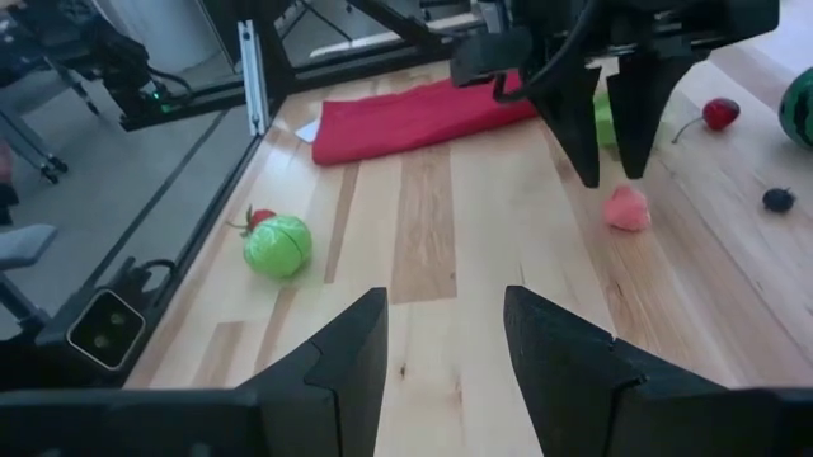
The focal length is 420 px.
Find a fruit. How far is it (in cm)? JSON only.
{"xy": [624, 208], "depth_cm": 26.6}
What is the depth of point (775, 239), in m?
0.244
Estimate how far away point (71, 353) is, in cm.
25.1
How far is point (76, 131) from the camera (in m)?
3.298
